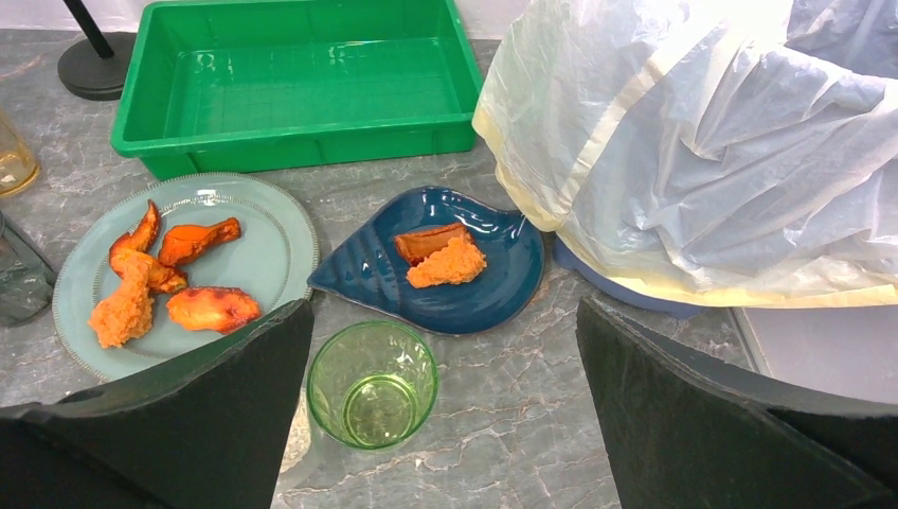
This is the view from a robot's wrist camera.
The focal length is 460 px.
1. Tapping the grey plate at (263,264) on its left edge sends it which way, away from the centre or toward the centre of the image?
toward the centre
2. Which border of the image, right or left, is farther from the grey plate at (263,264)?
right
